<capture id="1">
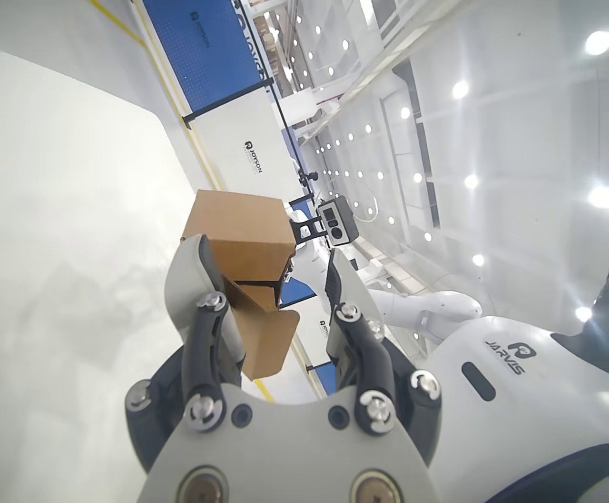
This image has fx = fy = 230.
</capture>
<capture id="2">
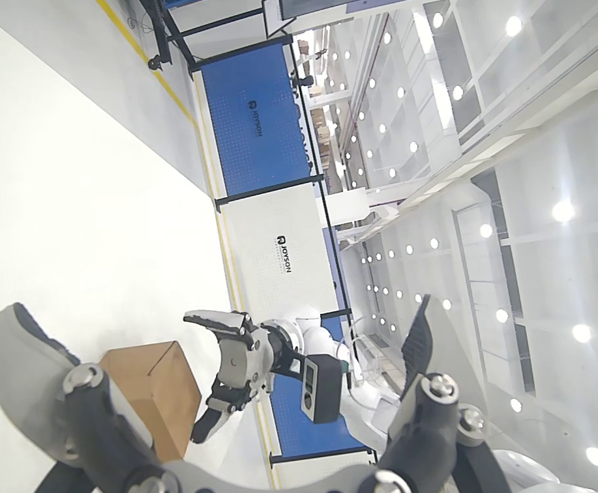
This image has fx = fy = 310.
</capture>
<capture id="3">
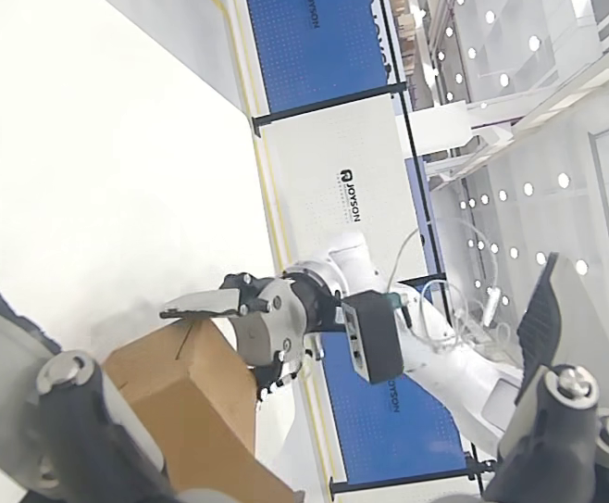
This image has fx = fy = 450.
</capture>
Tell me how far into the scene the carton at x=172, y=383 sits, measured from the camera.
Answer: 0.3 m
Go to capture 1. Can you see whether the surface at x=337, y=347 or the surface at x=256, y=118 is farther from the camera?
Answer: The surface at x=256, y=118
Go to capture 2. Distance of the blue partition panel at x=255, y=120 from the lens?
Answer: 3.3 m
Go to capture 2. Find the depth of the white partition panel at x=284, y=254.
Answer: 3.2 m
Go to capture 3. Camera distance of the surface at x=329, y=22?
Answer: 3.1 m
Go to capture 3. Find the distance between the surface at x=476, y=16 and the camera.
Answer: 6.1 m
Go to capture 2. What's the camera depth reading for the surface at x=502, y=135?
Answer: 4.2 m
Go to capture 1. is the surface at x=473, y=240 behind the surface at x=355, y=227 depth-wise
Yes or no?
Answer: Yes
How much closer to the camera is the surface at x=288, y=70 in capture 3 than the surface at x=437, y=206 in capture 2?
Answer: 2.8 m
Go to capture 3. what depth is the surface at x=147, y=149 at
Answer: 0.5 m
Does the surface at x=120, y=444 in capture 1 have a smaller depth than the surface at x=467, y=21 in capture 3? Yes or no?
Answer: Yes
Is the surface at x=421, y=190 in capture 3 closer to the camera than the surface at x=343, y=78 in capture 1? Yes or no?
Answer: Yes
